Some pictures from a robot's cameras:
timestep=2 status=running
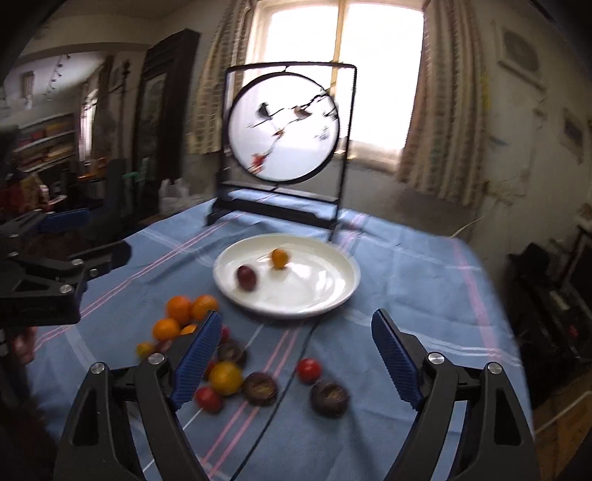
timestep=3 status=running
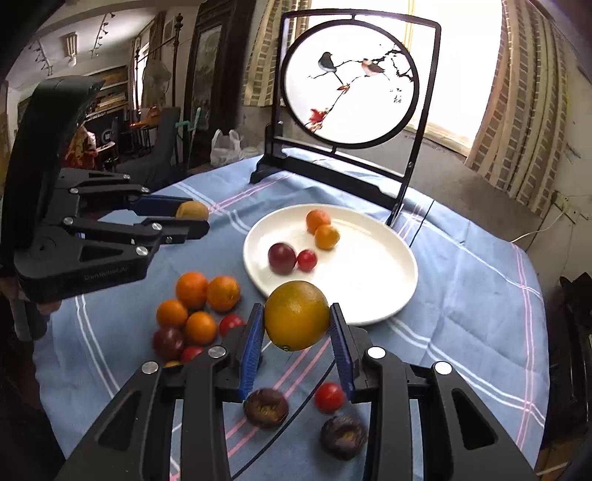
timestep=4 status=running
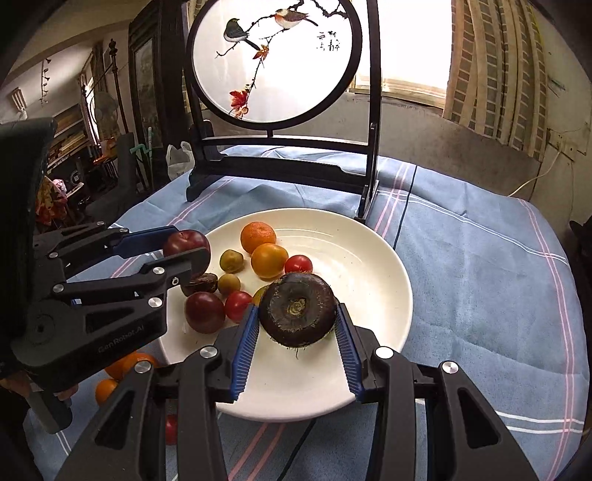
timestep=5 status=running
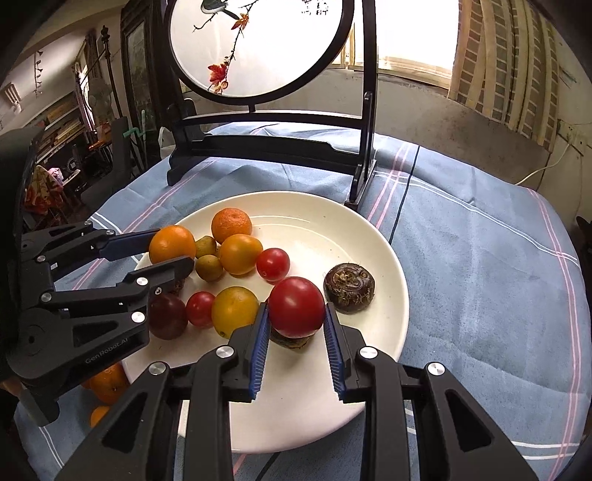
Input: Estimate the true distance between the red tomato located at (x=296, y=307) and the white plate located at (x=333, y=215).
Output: 14.5 cm
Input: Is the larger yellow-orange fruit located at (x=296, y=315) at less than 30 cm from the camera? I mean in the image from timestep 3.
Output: Yep
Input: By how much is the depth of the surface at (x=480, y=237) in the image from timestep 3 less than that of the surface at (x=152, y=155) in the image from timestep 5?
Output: 83.0 cm
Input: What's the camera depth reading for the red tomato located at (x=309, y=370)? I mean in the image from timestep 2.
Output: 23.5 cm
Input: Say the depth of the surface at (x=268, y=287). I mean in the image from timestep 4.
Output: 12.7 cm
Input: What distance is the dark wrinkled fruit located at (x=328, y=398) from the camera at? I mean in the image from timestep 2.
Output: 20.5 cm
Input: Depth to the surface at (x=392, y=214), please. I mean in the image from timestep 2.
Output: 114.4 cm
